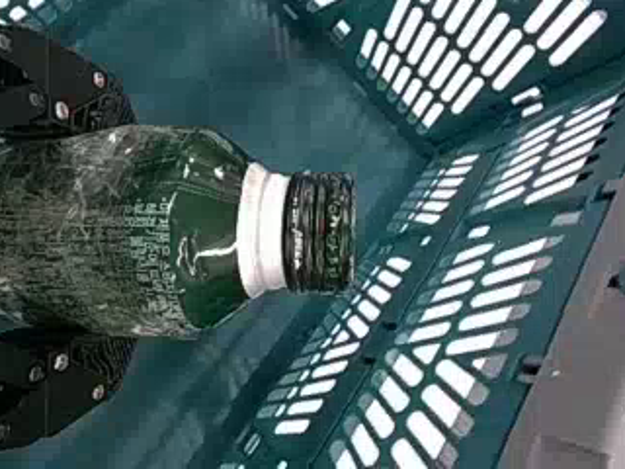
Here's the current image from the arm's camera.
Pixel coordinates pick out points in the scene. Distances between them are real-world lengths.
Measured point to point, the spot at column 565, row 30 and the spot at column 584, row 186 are 11.7 cm apart.
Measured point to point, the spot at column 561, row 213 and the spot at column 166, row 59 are 28.5 cm apart.
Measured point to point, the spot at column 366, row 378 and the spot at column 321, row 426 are 3.5 cm apart.
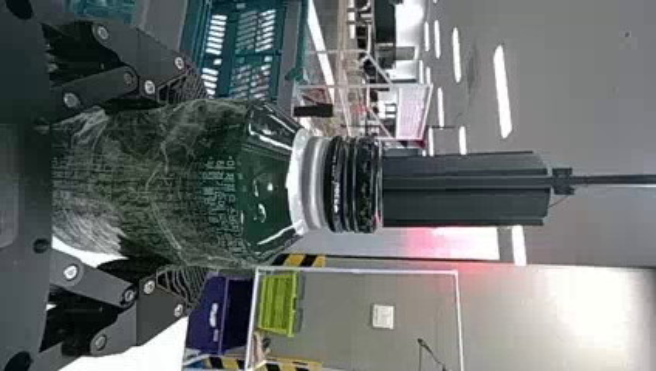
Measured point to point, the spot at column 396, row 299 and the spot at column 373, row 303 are 14.4 cm apart.
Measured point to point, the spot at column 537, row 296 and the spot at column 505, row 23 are 383.5 cm apart.
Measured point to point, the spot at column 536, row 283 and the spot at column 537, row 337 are 29.3 cm apart.
